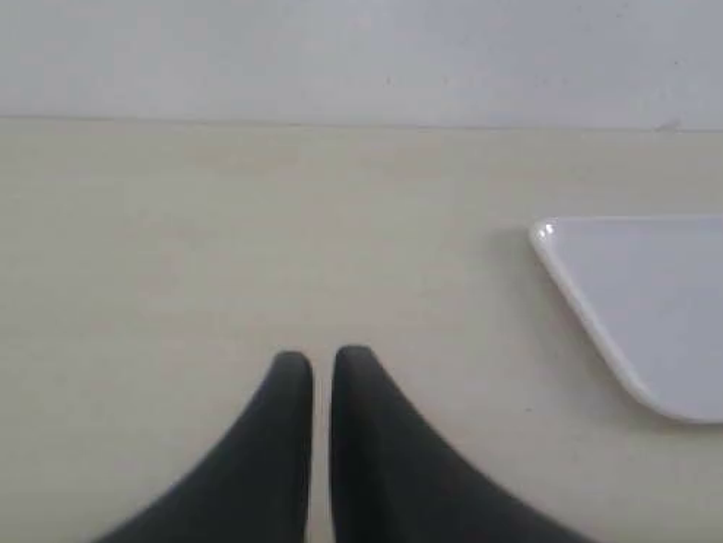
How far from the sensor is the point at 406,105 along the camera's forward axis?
0.674m

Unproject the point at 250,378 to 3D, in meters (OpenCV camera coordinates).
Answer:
(-0.059, 0.057, 0.381)

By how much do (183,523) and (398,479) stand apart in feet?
0.077

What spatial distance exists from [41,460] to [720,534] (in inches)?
11.82

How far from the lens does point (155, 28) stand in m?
0.614

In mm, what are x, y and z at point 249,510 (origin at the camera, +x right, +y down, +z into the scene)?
(-11, 22, 68)

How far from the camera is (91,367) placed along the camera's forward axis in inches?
14.94

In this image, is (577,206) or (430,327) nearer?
(430,327)

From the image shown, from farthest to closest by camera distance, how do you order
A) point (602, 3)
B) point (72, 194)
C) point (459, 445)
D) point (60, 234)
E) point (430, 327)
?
point (602, 3), point (72, 194), point (60, 234), point (430, 327), point (459, 445)

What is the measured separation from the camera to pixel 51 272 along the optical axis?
448 mm

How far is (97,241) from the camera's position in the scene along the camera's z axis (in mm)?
481

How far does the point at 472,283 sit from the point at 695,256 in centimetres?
16.3

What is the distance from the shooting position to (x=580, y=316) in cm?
43.6

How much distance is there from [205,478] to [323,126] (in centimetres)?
61.6

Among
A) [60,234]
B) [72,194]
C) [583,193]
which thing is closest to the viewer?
[60,234]

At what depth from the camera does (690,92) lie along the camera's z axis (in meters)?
0.687

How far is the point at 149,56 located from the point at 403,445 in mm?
614

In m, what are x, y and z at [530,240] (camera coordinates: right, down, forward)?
(0.117, -0.022, 0.506)

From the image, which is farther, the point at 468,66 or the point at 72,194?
the point at 468,66

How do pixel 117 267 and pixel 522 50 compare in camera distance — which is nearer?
pixel 117 267

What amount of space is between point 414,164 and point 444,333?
230 millimetres

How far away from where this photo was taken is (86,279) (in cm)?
44.4

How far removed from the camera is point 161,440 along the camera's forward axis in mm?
342
